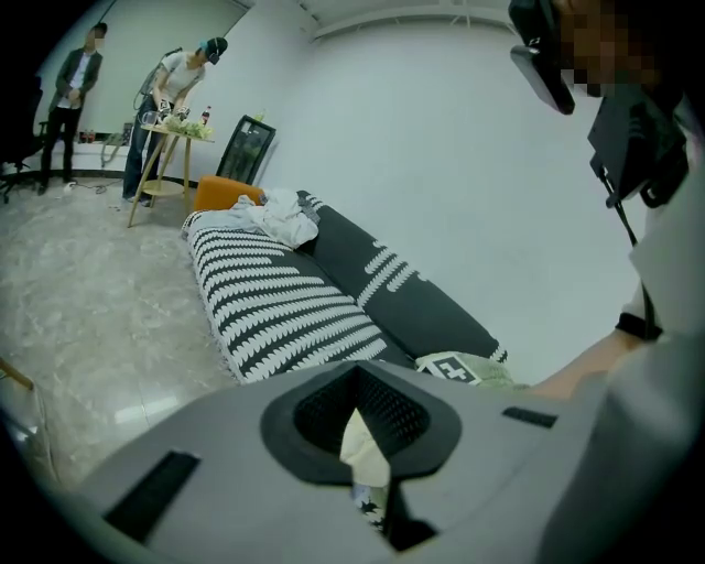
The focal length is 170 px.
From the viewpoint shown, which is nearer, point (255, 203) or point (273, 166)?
point (255, 203)

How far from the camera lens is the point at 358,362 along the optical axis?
0.099 meters

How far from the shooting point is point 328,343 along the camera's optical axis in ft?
1.425

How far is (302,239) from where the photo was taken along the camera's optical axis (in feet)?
2.530

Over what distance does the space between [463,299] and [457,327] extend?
0.123 meters

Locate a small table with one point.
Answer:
(166, 138)

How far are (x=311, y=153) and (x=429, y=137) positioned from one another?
0.747 metres

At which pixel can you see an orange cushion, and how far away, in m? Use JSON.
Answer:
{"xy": [226, 193], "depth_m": 0.653}

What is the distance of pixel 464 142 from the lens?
51.0cm

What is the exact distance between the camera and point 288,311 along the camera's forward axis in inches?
17.87

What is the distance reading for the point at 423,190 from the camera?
0.639 meters

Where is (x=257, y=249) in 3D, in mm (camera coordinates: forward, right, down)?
(592, -362, -116)

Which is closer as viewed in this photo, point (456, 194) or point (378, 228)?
point (456, 194)

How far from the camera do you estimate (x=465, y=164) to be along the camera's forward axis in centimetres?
52.9

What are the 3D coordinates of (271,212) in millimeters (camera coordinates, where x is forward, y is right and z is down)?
(747, -391, -335)

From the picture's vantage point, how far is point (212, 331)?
0.360 meters

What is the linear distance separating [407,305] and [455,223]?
392 millimetres

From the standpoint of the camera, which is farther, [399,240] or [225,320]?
[399,240]

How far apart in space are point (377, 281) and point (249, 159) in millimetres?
1467
